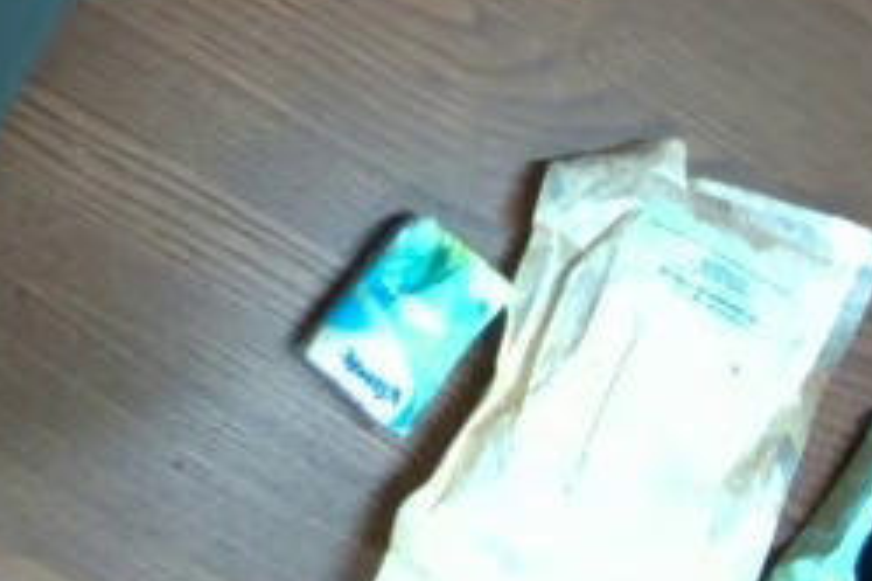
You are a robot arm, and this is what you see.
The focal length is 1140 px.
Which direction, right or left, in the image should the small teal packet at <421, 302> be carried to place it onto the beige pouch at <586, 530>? right
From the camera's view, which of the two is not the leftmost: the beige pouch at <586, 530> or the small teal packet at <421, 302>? the beige pouch
